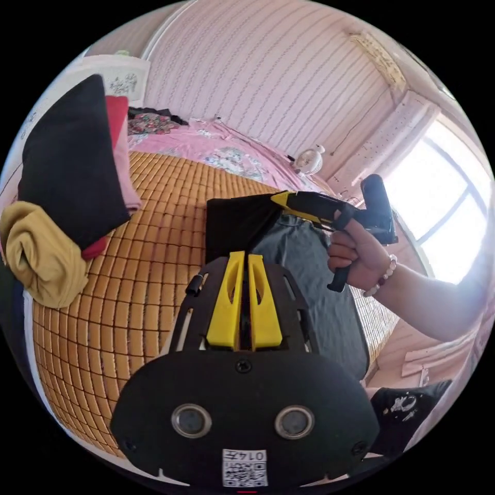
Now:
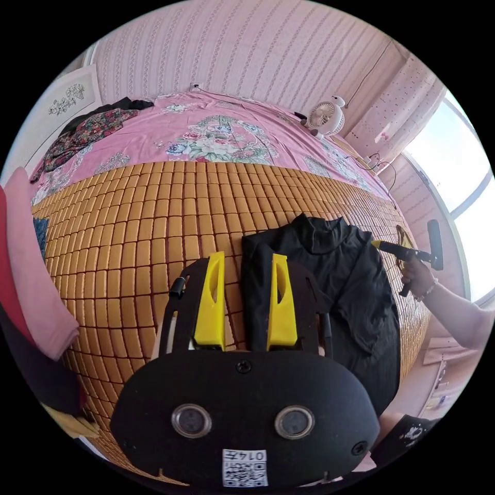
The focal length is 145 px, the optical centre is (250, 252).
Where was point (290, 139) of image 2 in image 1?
[277, 172]
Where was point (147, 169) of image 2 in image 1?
[194, 165]
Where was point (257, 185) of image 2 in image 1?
[252, 189]
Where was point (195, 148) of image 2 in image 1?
[219, 163]
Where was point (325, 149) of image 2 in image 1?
[303, 183]
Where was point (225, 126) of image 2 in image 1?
[237, 156]
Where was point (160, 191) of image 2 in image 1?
[202, 175]
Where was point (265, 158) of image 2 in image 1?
[258, 178]
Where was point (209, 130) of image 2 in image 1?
[227, 156]
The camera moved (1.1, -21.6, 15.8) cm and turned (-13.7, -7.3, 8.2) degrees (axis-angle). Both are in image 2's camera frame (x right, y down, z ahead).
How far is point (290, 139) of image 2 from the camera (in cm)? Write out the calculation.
Same point in image 1: (277, 172)
Lens distortion: too large to triangulate
Depth by eye ≈ 45.9 cm
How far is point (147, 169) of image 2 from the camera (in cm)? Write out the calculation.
Same point in image 1: (194, 165)
Lens distortion: too large to triangulate
Depth by eye ≈ 22.0 cm
